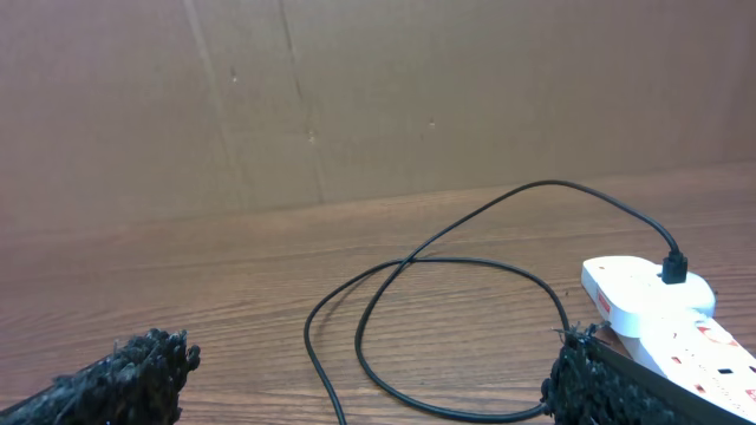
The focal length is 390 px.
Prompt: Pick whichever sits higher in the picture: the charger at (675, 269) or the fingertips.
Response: The charger at (675, 269)

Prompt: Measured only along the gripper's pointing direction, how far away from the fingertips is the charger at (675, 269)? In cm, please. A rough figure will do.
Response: 16 centimetres

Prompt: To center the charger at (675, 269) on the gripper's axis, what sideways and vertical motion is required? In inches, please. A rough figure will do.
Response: Right by 8 inches and down by 3 inches

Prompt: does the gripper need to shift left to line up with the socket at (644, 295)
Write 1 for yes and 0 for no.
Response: 0

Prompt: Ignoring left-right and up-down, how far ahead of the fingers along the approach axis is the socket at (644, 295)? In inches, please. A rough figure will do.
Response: 6 inches

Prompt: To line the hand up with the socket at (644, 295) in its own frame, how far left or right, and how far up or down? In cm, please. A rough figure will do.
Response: Right by 19 centimetres and down by 10 centimetres

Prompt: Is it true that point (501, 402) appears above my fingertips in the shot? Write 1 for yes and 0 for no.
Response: 0

